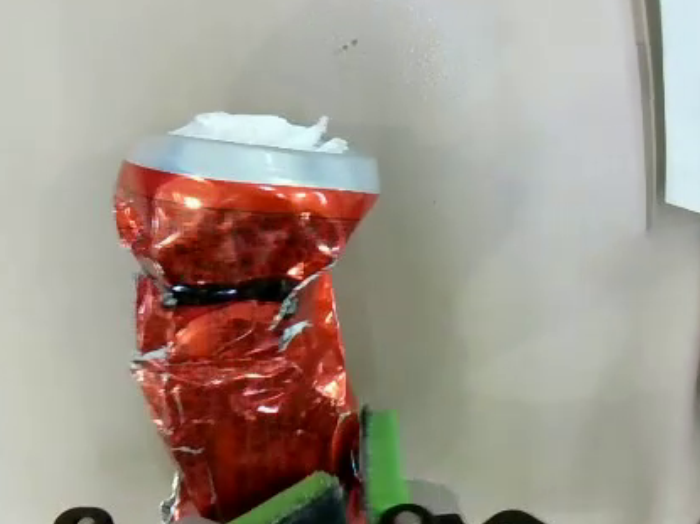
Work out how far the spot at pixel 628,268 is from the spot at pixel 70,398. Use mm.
Approx. 165 mm.

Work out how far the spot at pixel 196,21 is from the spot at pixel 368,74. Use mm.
Approx. 43 mm.

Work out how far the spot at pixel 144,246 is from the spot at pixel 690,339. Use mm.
Approx. 163 mm.

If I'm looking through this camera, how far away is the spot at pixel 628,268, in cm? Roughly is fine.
Approx. 16 cm.

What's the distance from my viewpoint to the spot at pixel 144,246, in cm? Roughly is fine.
Approx. 10 cm.

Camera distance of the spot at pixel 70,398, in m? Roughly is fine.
Approx. 0.16 m.

